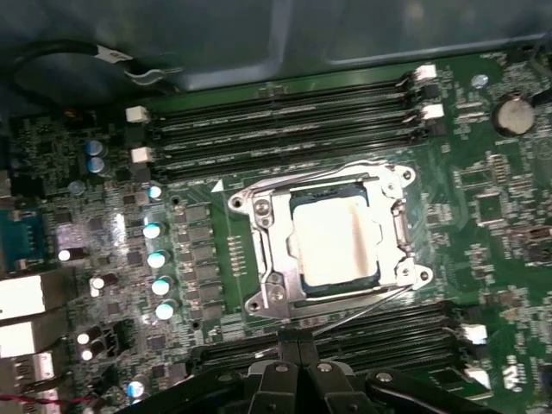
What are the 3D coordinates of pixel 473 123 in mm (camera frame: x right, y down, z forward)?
(113, -49, 192)

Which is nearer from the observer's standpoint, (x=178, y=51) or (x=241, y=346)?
(x=178, y=51)

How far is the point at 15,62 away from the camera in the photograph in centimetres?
12.1

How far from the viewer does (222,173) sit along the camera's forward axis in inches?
7.18

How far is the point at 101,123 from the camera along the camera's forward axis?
18.1 centimetres

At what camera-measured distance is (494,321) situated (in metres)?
0.189

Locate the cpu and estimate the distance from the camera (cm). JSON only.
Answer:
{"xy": [335, 238], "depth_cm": 17.7}

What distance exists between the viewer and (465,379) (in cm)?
16.9

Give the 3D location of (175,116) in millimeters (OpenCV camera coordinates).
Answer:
(-52, -50, 179)

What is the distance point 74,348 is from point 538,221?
0.863 ft

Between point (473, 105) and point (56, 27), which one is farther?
point (473, 105)

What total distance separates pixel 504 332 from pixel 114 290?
215mm

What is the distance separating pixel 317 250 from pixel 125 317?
106 mm

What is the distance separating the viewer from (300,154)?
184 millimetres

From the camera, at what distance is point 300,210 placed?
177 millimetres

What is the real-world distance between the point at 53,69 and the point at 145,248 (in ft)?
0.299

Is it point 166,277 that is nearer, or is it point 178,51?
point 178,51

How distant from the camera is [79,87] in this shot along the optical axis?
0.523 feet
